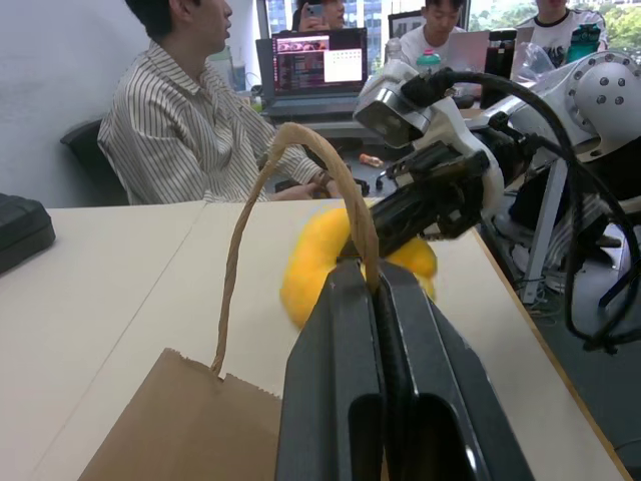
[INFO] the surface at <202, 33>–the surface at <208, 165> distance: 0.323m
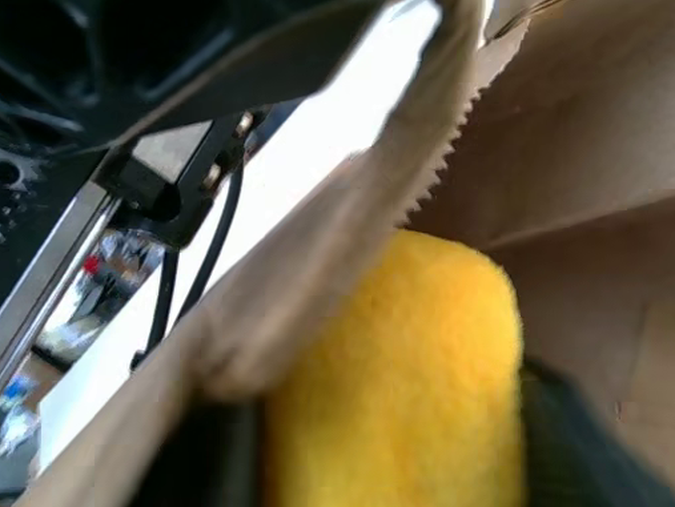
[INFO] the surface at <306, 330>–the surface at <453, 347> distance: 0.021m
